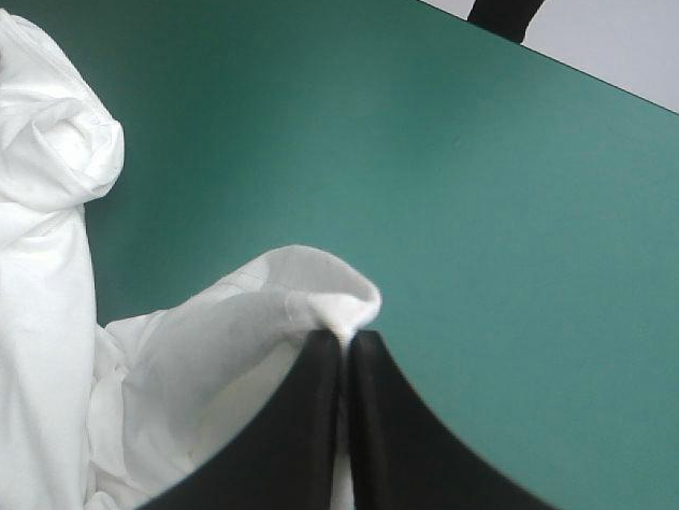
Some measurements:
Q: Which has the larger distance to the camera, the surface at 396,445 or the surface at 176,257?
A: the surface at 176,257
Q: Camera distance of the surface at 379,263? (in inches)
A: 16.8 inches
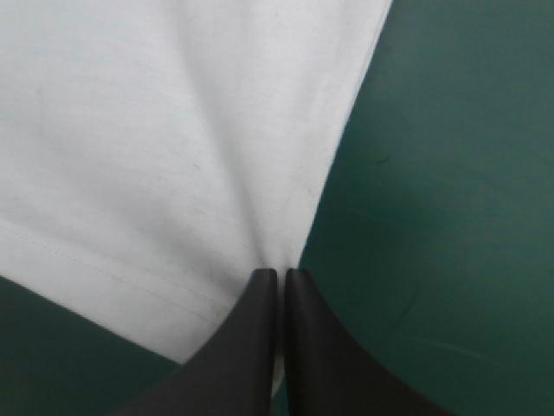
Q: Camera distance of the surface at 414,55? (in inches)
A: 7.0 inches
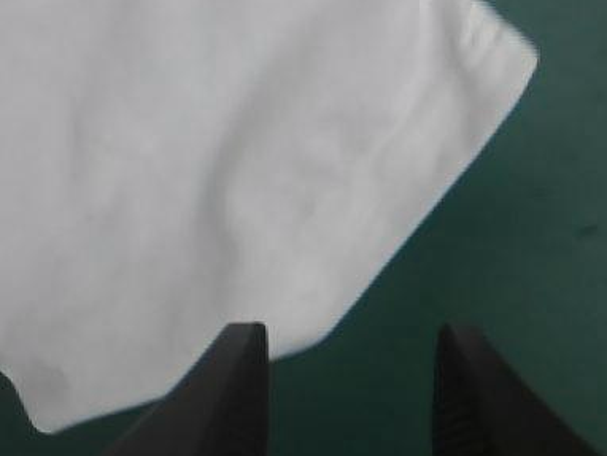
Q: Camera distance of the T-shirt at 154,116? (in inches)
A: 9.7 inches
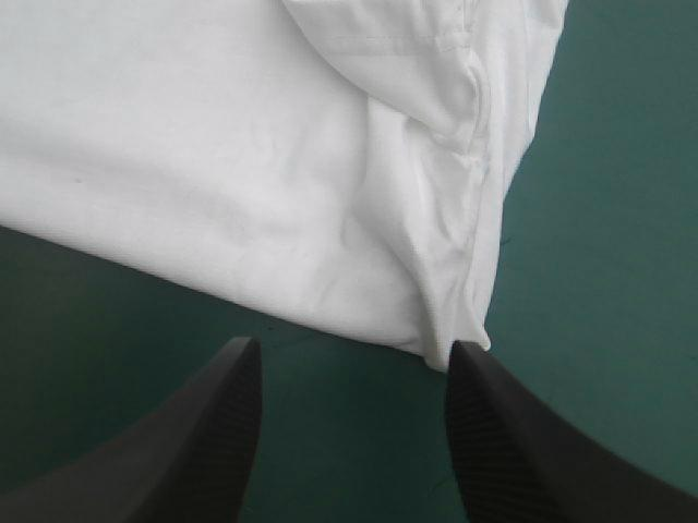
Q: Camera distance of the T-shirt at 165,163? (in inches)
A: 9.6 inches
